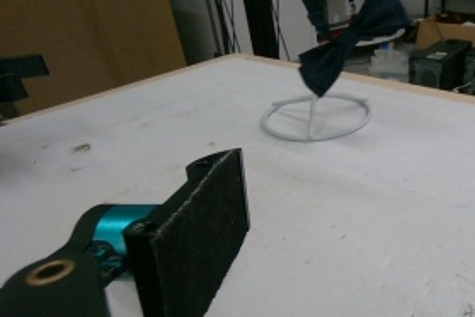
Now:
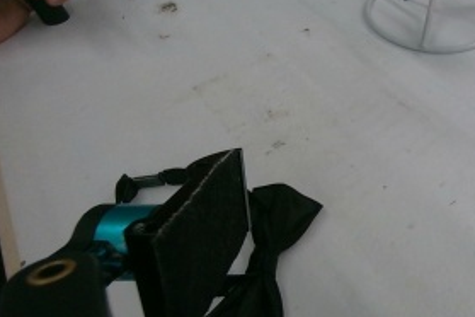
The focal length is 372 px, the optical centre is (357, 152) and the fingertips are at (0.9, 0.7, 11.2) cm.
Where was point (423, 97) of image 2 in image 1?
[314, 171]
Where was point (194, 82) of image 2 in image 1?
[105, 197]
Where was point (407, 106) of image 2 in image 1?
[300, 179]
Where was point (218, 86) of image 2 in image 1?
[129, 195]
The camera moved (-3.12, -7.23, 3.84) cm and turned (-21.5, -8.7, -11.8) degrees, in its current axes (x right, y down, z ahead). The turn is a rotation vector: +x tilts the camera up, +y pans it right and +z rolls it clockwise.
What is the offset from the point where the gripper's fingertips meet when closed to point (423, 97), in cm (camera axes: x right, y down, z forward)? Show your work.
In image 1: (314, 171)
Lens distortion: small
Corrected for the turn = (314, 171) rotated by (21.5, 8.7, 11.8) degrees = (382, 24)
Shift in y = 24 - 97 = -73 px
Pixels from centre = 24 - 152 = -128 px
Depth = (focal length * move down - pixels from centre * move ahead) / shift = (372 * (-7.23) - (-128) * 3.84) / (-73) = (-2689.56 - (-491.52)) / (-73) = -2198.04 / (-73) = 30.1 cm
Right of the camera = (x - centre x) * depth / focal length = (423 - 357) * 30.1 / 372 = 5.3 cm
Down from the camera = (y - centre y) * depth / focal length = (97 - 152) * 30.1 / 372 = -4.5 cm
Offset = (right, down, depth) - fingertips = (5.3, -4.5, 30.1) - (0.9, 0.7, 11.2) = (4.4, -5.2, 18.9) cm
Between the fingers? no
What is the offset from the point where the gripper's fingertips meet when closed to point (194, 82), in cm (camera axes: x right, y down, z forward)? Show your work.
In image 1: (105, 197)
Lens distortion: small
Corrected for the turn = (105, 197) rotated by (21.5, 8.7, 11.8) degrees = (181, 12)
Shift in y = 12 - 82 = -70 px
Pixels from centre = 12 - 152 = -140 px
Depth = (focal length * move down - pixels from centre * move ahead) / shift = (372 * (-7.23) - (-140) * 3.84) / (-70) = (-2689.56 - (-537.6)) / (-70) = -2151.96 / (-70) = 30.7 cm
Right of the camera = (x - centre x) * depth / focal length = (194 - 357) * 30.7 / 372 = -13.5 cm
Down from the camera = (y - centre y) * depth / focal length = (82 - 152) * 30.7 / 372 = -5.8 cm
Offset = (right, down, depth) - fingertips = (-13.5, -5.8, 30.7) - (0.9, 0.7, 11.2) = (-14.4, -6.5, 19.5) cm
Between the fingers? no
